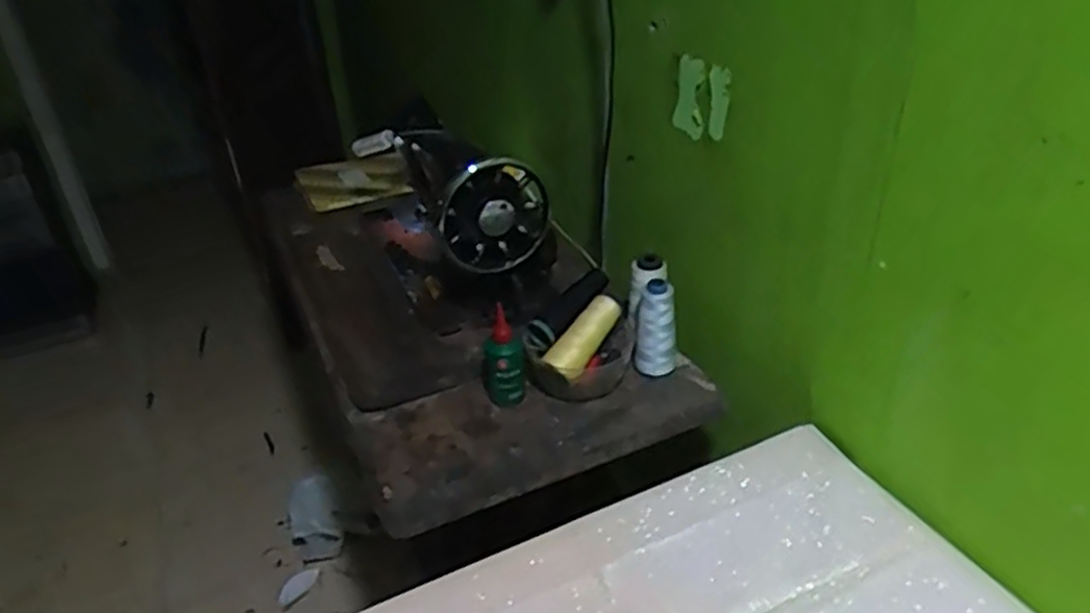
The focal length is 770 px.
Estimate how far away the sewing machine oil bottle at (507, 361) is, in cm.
83.4
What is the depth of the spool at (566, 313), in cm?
87.3
